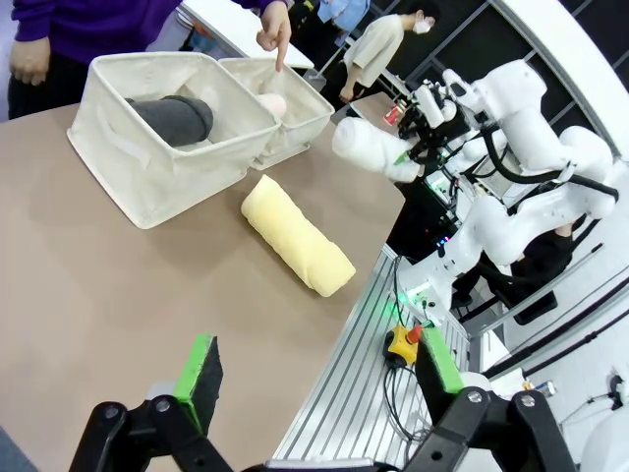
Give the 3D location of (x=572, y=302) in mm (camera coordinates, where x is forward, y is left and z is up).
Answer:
(2362, -2136, -497)

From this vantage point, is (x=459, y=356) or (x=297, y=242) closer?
(x=297, y=242)

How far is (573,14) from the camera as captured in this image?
2625 mm

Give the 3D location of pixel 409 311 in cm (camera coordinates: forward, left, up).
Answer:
(103.7, -29.0, -20.9)

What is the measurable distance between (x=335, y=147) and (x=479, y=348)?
37.45 inches

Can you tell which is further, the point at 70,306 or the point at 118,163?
the point at 118,163

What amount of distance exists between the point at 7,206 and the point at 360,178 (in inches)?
34.83

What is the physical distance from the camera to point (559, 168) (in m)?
0.538

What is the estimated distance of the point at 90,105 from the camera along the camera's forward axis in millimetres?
395

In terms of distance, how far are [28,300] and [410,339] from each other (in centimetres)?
79.8

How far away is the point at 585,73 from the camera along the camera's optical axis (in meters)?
2.876

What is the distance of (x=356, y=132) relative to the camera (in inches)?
24.55

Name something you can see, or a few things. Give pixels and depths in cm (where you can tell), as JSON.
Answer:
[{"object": "pale yellow towel", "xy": [295, 236], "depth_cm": 56.0}, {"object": "dark grey towel", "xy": [172, 116], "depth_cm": 50.7}, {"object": "pale pink towel", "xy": [272, 102]}, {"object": "white towel", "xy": [366, 147], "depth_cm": 63.6}]

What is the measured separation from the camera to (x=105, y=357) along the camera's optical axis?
12.52 inches

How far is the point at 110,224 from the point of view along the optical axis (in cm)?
41.2

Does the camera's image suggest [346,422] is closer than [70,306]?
No

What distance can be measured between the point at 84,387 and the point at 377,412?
0.622m

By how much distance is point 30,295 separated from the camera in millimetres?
292
